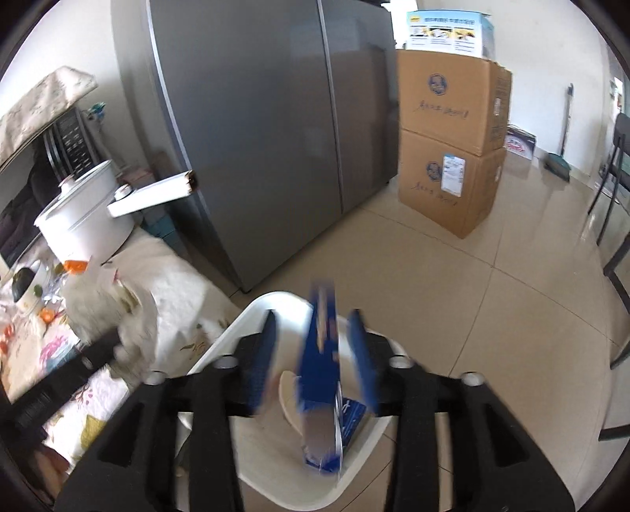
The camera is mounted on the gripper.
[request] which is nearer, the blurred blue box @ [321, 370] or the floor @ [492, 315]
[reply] the blurred blue box
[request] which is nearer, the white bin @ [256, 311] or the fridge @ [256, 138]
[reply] the white bin
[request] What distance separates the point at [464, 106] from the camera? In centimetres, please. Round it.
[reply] 49 cm
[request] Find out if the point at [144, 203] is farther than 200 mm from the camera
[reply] yes
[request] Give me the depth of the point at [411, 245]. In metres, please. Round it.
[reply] 0.74 m
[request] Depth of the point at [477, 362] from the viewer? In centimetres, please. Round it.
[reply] 44 cm
